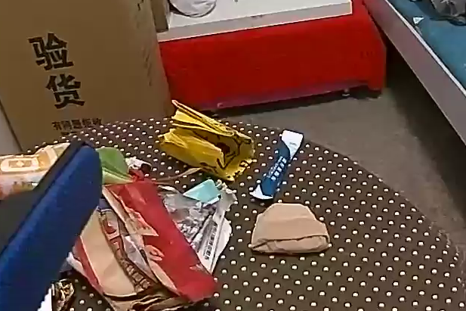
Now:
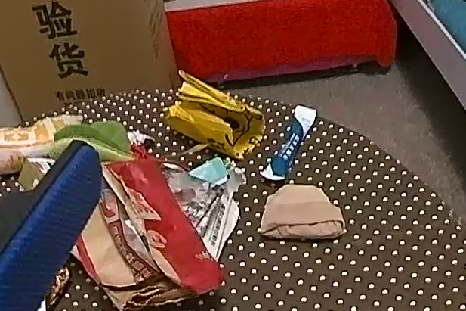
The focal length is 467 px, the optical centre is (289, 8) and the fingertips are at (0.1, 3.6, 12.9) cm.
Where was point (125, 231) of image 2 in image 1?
[125, 245]
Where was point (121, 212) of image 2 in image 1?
[122, 228]
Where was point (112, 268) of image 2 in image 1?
[114, 279]
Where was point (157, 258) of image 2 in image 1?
[155, 270]
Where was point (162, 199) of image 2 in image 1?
[158, 217]
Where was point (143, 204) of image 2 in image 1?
[141, 222]
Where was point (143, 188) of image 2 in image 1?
[140, 208]
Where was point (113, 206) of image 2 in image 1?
[114, 224]
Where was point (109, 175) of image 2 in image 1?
[109, 195]
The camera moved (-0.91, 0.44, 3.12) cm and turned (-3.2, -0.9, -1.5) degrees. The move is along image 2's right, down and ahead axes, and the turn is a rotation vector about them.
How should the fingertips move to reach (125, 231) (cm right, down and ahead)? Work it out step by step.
In image 1: (125, 245)
Lens distortion: too large to triangulate
Depth ≈ 26.0 cm
Right of the camera ≈ -10.5 cm
Down from the camera ≈ 14.2 cm
Offset = (right, down, depth) - fingertips = (-10.5, 14.2, 26.0) - (0.1, 3.6, 12.9) = (-10.6, 10.6, 13.1) cm
Would closing now pinch that exact spot? no
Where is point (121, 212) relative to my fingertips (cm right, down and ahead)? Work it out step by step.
In image 1: (122, 228)
Lens distortion: too large to triangulate
Depth ≈ 27.6 cm
Right of the camera ≈ -11.2 cm
Down from the camera ≈ 13.6 cm
Offset = (right, down, depth) - fingertips = (-11.2, 13.6, 27.6) - (0.1, 3.6, 12.9) = (-11.3, 10.0, 14.7) cm
Would closing now pinch that exact spot? no
